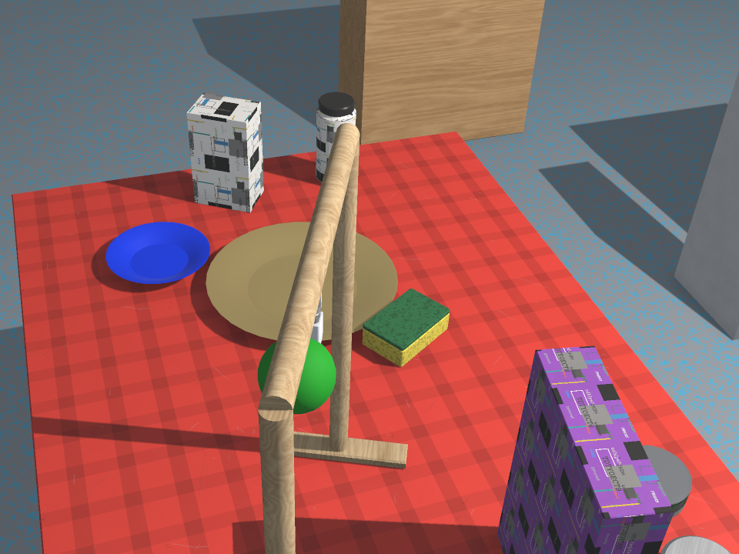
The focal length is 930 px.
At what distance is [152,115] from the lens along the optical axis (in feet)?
10.469

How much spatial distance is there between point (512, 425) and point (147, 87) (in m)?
2.563

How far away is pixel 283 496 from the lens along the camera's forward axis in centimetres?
60.2

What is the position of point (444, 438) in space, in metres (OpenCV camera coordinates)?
(0.089, 0.192, 1.112)

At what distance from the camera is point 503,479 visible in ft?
3.501

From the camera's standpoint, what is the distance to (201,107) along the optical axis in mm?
1386

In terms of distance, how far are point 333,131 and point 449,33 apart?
1533mm

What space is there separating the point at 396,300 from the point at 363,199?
0.296 m

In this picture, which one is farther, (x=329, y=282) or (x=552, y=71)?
(x=552, y=71)

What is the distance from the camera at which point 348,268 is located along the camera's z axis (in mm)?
906

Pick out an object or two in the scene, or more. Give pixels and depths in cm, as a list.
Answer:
- sponge (406,327): 121.1 cm

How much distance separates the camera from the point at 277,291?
1306mm

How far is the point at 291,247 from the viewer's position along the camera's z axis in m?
1.380

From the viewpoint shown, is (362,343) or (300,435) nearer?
(300,435)

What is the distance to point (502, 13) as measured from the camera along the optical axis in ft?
9.456

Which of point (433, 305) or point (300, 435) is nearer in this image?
point (300, 435)

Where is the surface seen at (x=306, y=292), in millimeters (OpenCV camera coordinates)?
(-43, 11, 634)

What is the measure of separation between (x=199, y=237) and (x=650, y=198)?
1.915 metres
